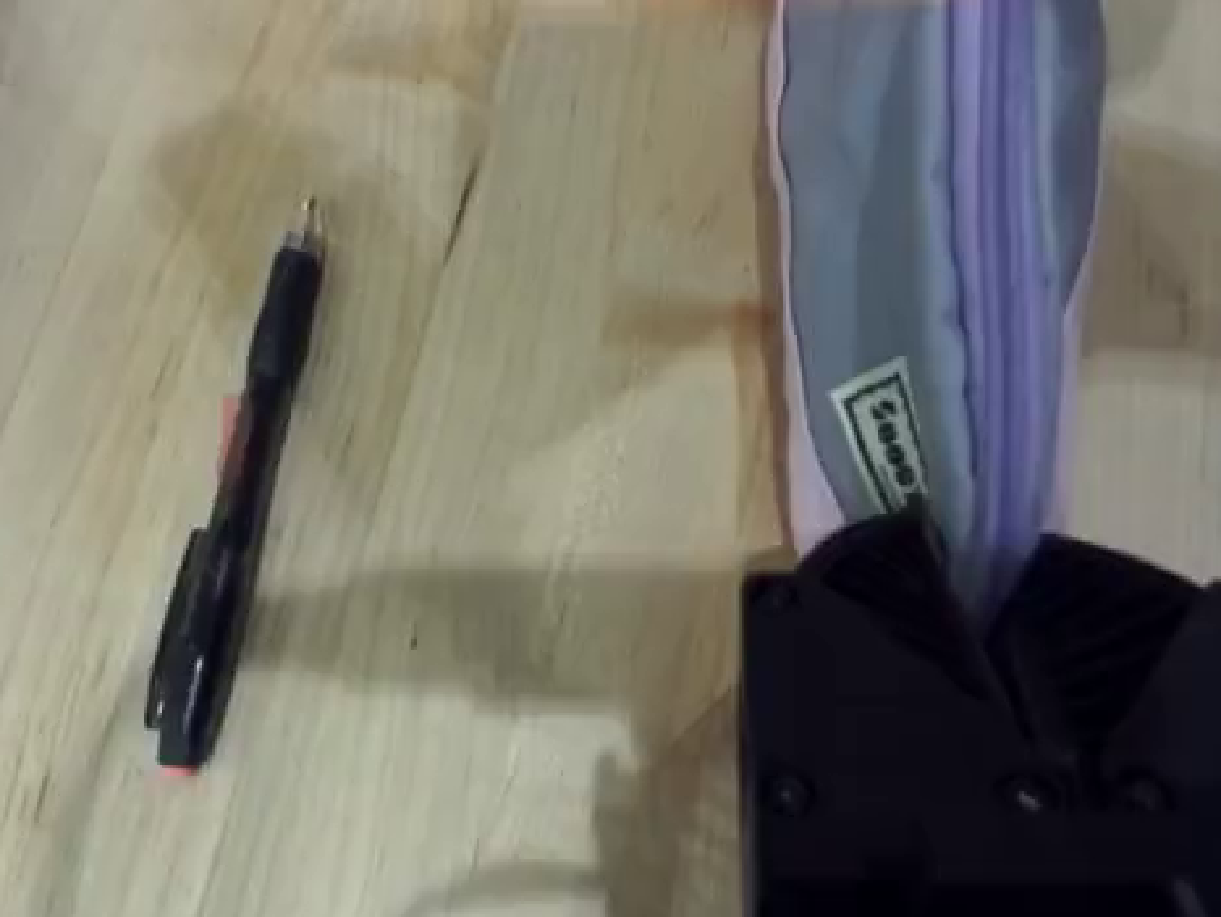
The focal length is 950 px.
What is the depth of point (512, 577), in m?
0.241
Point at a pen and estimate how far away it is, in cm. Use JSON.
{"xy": [237, 486], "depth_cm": 23.1}
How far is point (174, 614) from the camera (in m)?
0.222
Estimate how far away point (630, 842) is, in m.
0.231
